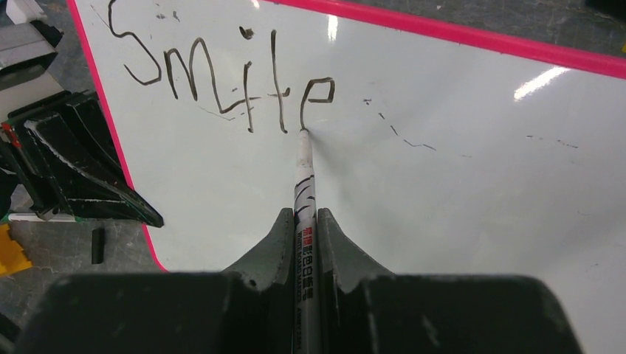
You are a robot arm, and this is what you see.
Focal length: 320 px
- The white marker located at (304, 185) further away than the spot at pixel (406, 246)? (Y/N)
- N
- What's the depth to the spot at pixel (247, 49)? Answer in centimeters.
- roughly 15.6 centimeters
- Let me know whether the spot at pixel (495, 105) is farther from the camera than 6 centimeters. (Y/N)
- Y
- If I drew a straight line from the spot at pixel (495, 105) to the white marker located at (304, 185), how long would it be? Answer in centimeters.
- roughly 8.5 centimeters
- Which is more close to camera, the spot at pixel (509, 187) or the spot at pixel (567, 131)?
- the spot at pixel (567, 131)
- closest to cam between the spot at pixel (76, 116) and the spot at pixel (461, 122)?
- the spot at pixel (461, 122)
